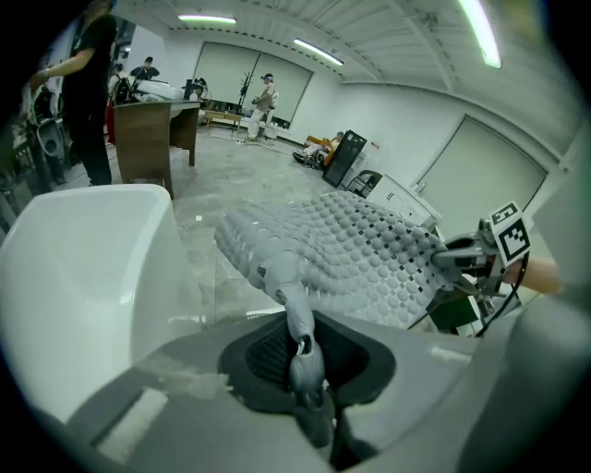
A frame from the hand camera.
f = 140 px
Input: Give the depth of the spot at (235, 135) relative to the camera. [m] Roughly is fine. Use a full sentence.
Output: The estimated depth of the spot at (235, 135) from the camera is 2.89 metres.
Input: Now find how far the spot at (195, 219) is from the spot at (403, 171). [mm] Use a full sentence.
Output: Going straight from the spot at (403, 171) to the spot at (195, 219) covers 3009 millimetres.
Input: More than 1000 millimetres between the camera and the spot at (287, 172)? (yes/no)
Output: yes
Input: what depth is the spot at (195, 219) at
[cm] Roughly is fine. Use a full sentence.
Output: Seen from the camera, the spot at (195, 219) lies at a depth of 87 centimetres.
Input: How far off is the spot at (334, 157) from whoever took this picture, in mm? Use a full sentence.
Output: The distance between the lens and the spot at (334, 157) is 2306 millimetres.
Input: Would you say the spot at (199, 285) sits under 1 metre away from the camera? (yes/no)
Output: yes
